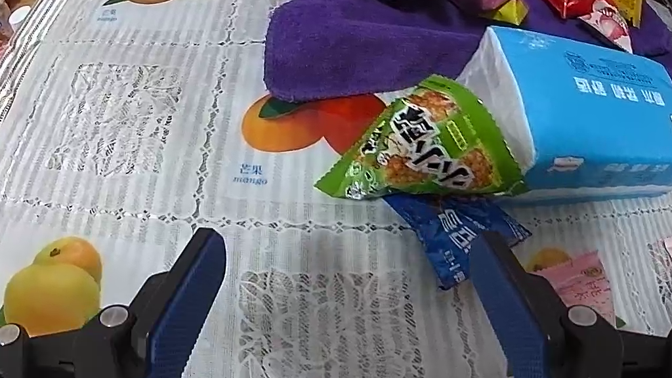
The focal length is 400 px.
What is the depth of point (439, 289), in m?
0.173
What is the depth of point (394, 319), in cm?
16.2
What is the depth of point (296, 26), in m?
0.213
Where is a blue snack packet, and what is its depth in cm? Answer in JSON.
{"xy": [447, 223], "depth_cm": 17.5}
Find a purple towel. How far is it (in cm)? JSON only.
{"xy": [334, 42], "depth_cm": 21.1}
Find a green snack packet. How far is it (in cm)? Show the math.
Position in the image: (436, 140)
Opposite edges: (417, 86), (420, 193)
Size in pixels = √((420 - 417)² + (193 - 86)²) = 107 px
Actual size ≈ 4.7 cm
Depth = focal length × actual size / size in pixels = 400 × 4.7 / 107 = 17.6 cm
